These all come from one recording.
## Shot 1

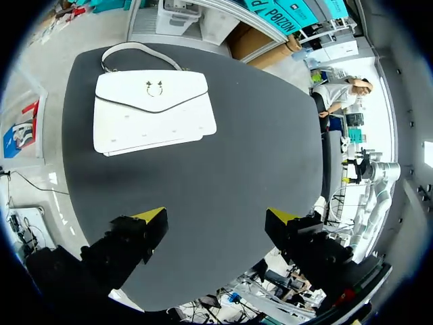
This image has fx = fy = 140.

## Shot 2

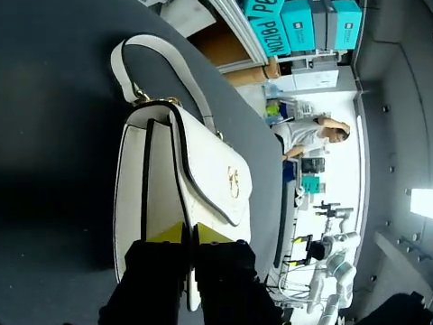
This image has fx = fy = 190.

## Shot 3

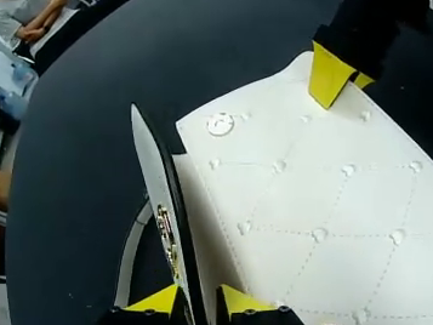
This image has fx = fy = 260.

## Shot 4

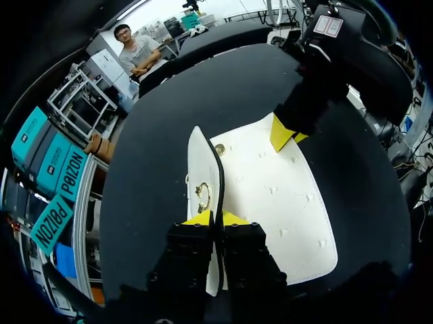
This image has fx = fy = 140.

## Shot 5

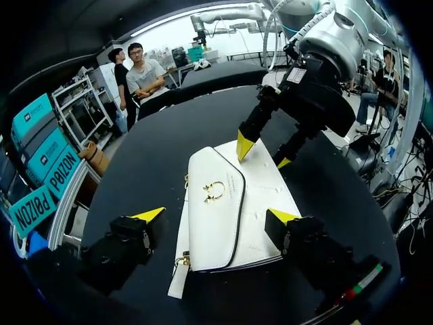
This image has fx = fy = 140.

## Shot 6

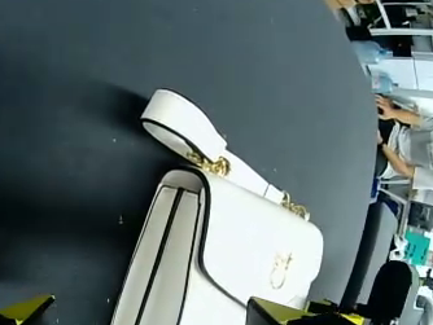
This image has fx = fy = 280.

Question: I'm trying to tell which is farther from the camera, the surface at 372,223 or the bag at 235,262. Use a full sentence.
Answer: For the surface at 372,223 versus the bag at 235,262, the deeper object is the surface at 372,223.

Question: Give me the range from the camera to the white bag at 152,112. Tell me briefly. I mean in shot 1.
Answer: The white bag at 152,112 sits 18.7 cm from the camera.

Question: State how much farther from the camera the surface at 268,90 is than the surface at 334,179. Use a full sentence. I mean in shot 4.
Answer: With the surface at 334,179 set to zero depth, the surface at 268,90 sits at 12.9 cm.

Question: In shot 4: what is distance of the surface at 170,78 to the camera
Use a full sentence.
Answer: The surface at 170,78 has a depth from the camera of 57.1 cm.

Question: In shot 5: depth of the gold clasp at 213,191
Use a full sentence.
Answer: From where the picture was taken, the gold clasp at 213,191 is about 19.2 cm away.

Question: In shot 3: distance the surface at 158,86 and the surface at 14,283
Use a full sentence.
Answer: From the surface at 158,86 to the surface at 14,283 it is 34.1 cm.

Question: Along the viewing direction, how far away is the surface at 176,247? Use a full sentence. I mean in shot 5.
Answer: The distance between the lens and the surface at 176,247 is 19.0 cm.

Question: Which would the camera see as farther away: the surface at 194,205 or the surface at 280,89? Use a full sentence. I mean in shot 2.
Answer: Of the surface at 194,205 and the surface at 280,89, the more remote from the camera is the surface at 280,89.

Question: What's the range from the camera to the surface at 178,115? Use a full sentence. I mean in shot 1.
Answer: Along the camera's viewing axis, the surface at 178,115 is 21.0 cm out.

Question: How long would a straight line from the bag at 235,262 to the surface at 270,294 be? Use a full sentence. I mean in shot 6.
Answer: The straight-line distance between the bag at 235,262 and the surface at 270,294 is 6.0 cm.

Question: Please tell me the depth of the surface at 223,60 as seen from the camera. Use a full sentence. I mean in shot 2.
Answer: From where the picture was taken, the surface at 223,60 is about 114.0 cm away.

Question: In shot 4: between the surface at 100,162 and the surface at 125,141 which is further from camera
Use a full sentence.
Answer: Of the surface at 100,162 and the surface at 125,141, the one sitting further away is the surface at 100,162.

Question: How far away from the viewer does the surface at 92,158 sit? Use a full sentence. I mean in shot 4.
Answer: The z-distance from the camera to the surface at 92,158 is 68.4 cm.

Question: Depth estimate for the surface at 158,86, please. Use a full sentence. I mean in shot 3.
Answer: As far as I can tell, the surface at 158,86 is 28.9 cm from the camera.

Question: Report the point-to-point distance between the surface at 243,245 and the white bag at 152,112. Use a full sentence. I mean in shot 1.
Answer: A string stretched from the surface at 243,245 to the white bag at 152,112 would measure 41.6 cm.

